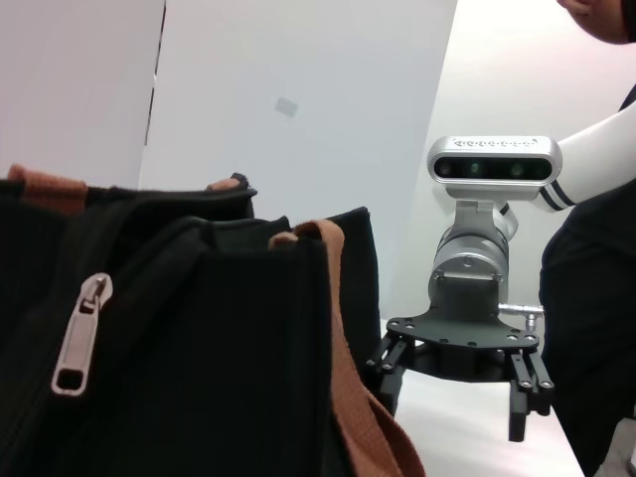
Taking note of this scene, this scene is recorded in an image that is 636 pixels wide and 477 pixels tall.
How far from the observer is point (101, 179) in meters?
0.81

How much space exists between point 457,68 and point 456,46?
0.07m

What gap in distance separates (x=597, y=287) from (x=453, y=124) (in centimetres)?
106.0

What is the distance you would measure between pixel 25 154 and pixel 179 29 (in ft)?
1.03

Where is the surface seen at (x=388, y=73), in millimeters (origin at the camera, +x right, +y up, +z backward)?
(106, 232, -838)

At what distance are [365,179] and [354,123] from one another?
8.0 centimetres

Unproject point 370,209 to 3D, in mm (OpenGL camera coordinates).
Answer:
(85, 46, -874)

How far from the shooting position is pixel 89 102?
74.5 centimetres

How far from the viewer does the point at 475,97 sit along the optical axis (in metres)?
2.01

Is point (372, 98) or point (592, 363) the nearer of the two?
point (372, 98)

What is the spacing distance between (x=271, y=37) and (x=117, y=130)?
247mm

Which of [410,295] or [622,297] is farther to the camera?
[410,295]

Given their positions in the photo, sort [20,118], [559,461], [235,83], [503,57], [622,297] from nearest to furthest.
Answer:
1. [559,461]
2. [20,118]
3. [235,83]
4. [622,297]
5. [503,57]

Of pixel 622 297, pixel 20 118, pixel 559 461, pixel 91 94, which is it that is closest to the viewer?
pixel 559 461

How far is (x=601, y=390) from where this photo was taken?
112.5 centimetres

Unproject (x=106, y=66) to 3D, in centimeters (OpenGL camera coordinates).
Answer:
(-25.4, 21.8, -75.8)

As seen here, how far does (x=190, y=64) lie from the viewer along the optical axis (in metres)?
0.87

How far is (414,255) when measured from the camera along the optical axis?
2.09 m

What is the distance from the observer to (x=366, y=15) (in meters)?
0.83

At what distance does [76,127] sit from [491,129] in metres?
1.56

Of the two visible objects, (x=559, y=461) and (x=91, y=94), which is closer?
(x=559, y=461)

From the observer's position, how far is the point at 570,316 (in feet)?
3.73

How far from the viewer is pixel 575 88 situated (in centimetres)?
196.0
